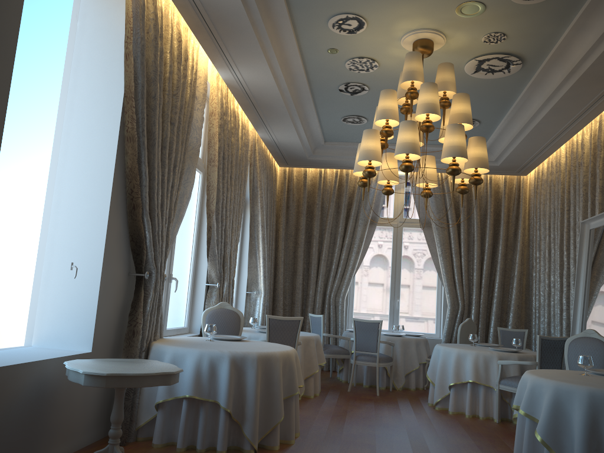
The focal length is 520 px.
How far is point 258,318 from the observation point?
9.47 meters

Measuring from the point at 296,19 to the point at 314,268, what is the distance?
18.9ft

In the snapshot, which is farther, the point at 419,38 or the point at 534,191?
the point at 534,191

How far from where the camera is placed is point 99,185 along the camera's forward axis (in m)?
4.51

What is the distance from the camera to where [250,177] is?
9.13 metres

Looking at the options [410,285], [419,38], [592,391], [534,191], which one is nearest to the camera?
[592,391]

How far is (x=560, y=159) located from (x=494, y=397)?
4367 millimetres

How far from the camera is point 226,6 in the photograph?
5.04 metres

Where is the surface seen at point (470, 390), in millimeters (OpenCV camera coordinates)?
(2149, 2097, 6676)

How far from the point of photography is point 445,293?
34.1 ft

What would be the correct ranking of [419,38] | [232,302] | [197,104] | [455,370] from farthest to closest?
[232,302] → [455,370] → [197,104] → [419,38]

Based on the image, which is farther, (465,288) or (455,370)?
(465,288)

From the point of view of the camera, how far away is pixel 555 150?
8613mm

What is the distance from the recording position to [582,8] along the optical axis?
5089mm

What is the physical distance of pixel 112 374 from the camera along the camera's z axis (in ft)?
10.9

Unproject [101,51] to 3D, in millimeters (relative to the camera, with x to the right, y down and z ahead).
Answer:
(-1802, -1574, 4708)

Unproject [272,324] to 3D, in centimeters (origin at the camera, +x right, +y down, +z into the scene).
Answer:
(-37, 121, 642)

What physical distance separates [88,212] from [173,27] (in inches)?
88.5

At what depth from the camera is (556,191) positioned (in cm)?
884

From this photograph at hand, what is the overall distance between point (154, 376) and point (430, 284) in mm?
14417

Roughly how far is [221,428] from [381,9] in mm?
4307

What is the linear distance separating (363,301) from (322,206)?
6986 mm

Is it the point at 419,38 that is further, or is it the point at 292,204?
the point at 292,204
